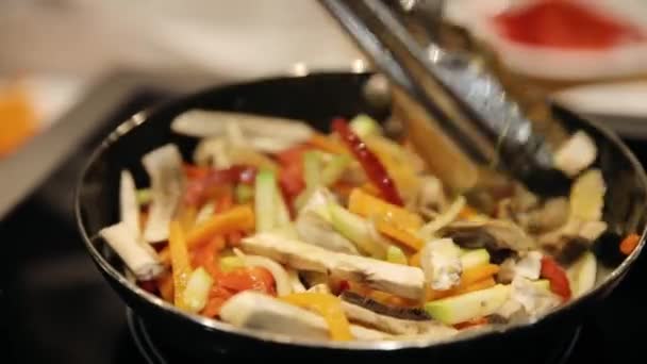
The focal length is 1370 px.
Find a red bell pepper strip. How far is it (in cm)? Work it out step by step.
Pixel: (368, 162)
Endpoints: (335, 119), (400, 205)
Span in pixels = √((400 - 335)² + (205 - 119)²) = 108 px
True span ≈ 4.9 cm
Distance from the camera = focal length × true span / span in pixels = 1370 × 4.9 / 108 = 62.2 cm
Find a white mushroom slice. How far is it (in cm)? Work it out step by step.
Pixel: (339, 265)
Endpoints: (242, 242), (422, 286)
Span in pixels = √((422 - 242)² + (286 - 242)²) = 185 px
True span ≈ 7.6 cm
Distance from the camera = focal length × true span / span in pixels = 1370 × 7.6 / 185 = 56.3 cm
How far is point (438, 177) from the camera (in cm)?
64.0
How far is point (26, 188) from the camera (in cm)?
71.0
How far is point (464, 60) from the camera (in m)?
0.62
